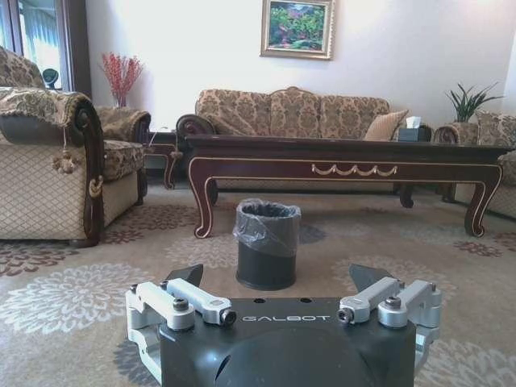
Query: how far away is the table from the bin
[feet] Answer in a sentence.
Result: The vector from the bin to the table has a length of 2.5 ft.
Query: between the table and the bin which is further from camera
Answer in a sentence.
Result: Of the two, the table and the bin, the farther is the table.
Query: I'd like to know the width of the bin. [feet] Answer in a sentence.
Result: The estimated width of the bin is 0.7 ft.
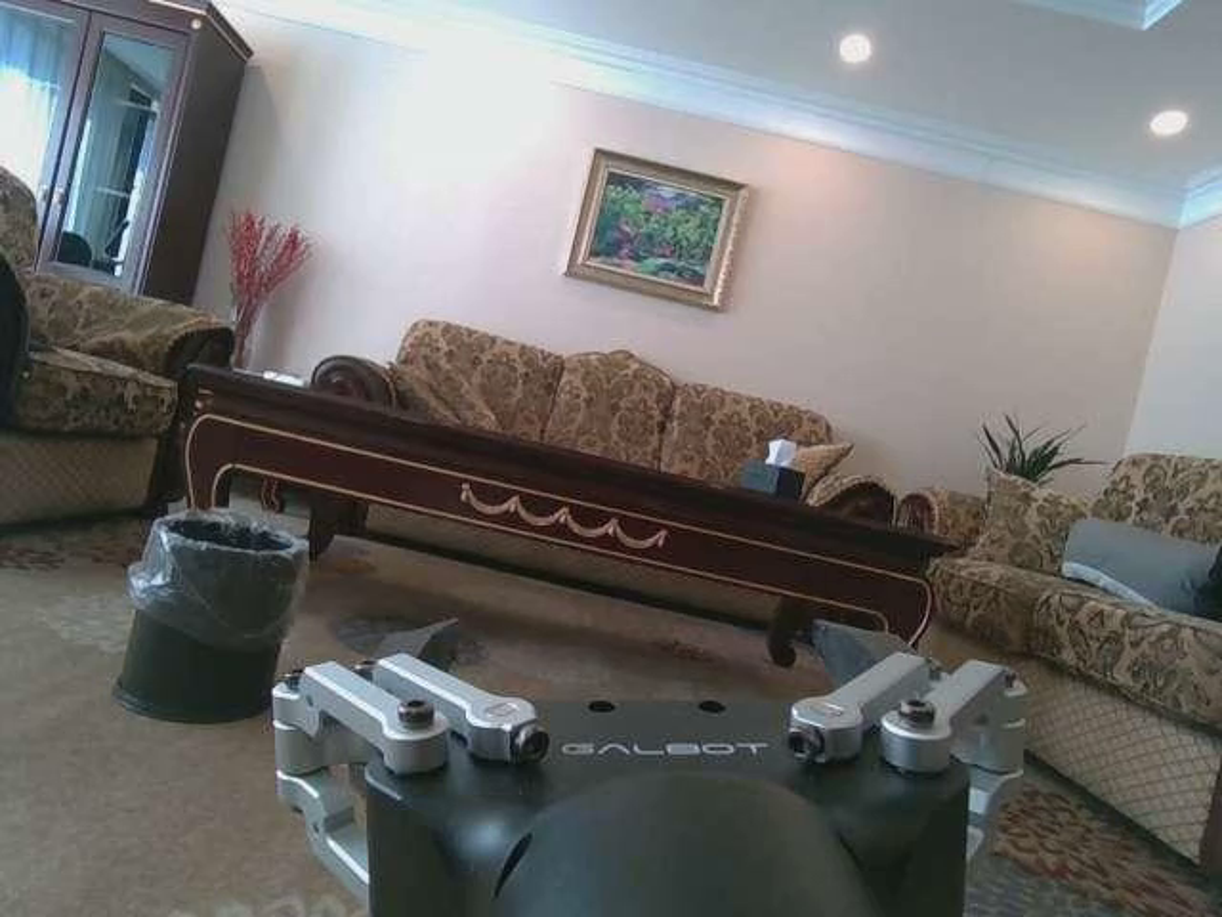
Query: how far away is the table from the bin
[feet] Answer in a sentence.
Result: The vector from the bin to the table has a length of 2.4 ft.
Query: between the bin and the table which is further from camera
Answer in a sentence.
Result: Of the two, the bin and the table, the farther is the table.
